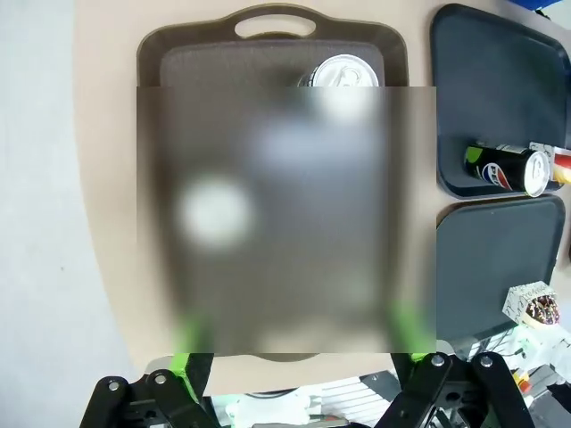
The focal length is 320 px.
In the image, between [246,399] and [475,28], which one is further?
[246,399]

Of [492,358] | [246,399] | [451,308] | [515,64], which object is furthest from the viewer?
[246,399]

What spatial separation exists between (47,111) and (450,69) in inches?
45.34

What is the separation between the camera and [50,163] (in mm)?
906

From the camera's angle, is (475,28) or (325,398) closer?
(475,28)

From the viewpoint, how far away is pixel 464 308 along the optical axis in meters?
0.467

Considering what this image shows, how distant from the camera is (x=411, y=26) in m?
0.324

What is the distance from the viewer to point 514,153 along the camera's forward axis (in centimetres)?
29.2

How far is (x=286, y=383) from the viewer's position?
450mm

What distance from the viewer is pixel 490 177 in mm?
335

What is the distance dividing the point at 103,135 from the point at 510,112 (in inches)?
21.21

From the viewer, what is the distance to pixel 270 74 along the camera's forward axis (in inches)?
12.61

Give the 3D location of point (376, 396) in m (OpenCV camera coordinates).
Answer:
(0.224, 0.440, 0.695)

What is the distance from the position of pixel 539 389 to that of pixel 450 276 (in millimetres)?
1130

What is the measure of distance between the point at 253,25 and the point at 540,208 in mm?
528

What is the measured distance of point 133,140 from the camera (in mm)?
317

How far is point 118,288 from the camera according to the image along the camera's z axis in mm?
365

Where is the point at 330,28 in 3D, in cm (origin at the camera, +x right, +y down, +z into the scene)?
(4.8, -20.3, 30.3)

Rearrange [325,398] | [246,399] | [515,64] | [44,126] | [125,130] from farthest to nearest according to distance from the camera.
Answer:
1. [44,126]
2. [325,398]
3. [246,399]
4. [515,64]
5. [125,130]

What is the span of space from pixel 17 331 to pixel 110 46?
4.898ft

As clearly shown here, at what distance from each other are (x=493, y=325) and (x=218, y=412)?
59.1cm

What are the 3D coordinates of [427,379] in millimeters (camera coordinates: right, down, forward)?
(44, 50, 84)

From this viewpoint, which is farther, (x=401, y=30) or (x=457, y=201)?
(x=457, y=201)
